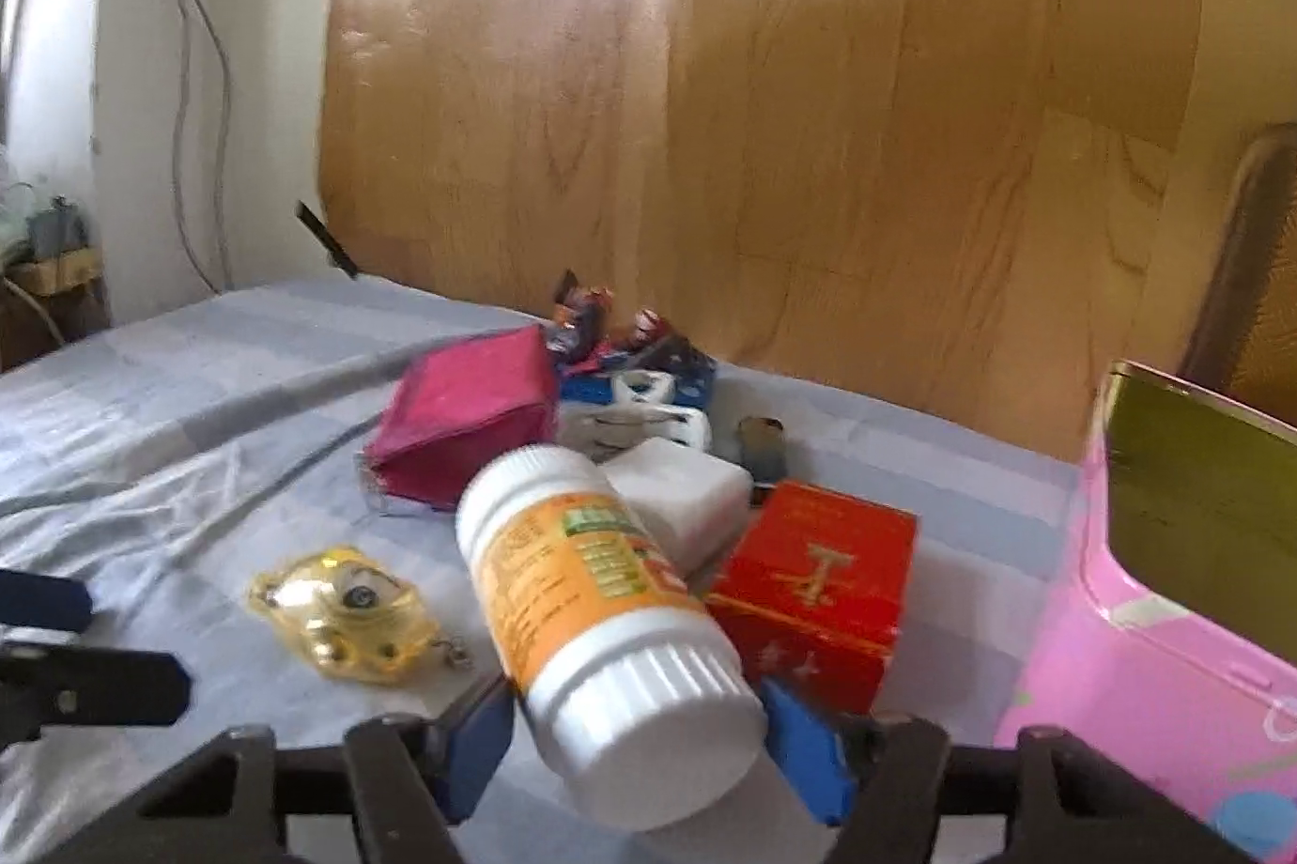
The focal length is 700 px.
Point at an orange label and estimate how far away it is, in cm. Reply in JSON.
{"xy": [597, 610], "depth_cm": 13.2}
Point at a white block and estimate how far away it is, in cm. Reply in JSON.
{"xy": [683, 496], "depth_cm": 23.6}
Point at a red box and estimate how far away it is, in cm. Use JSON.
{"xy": [815, 590], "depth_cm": 20.0}
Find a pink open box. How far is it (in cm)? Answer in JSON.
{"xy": [1192, 628], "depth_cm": 11.9}
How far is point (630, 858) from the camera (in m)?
0.145
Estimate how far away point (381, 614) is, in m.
0.177
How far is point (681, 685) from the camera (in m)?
0.119
